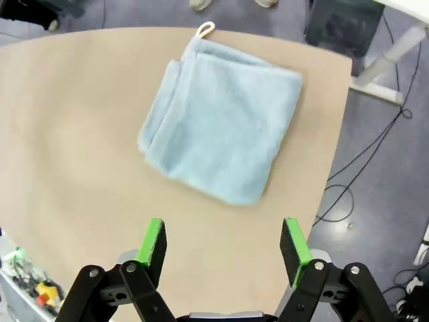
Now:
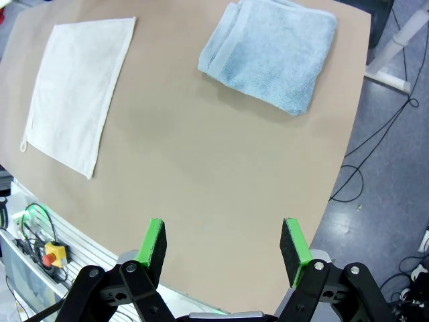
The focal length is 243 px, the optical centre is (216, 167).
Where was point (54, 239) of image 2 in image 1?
[46, 278]
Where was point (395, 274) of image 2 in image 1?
[389, 287]
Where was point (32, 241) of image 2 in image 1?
[26, 281]
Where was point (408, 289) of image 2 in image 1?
[404, 301]
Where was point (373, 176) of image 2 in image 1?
[364, 194]
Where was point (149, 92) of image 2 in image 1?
[100, 169]
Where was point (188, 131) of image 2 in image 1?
[139, 214]
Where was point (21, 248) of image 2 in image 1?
[17, 283]
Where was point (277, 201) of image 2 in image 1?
[233, 287]
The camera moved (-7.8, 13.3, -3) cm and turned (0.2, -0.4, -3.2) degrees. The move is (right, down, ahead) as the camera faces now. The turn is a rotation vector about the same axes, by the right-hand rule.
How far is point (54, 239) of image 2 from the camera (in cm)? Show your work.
Same point in image 1: (46, 278)
Lens distortion: too large to triangulate
Depth by eye ≈ 74.2 cm
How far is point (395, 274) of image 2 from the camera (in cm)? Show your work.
Same point in image 1: (389, 287)
Lens distortion: too large to triangulate
Depth by eye ≈ 105.8 cm
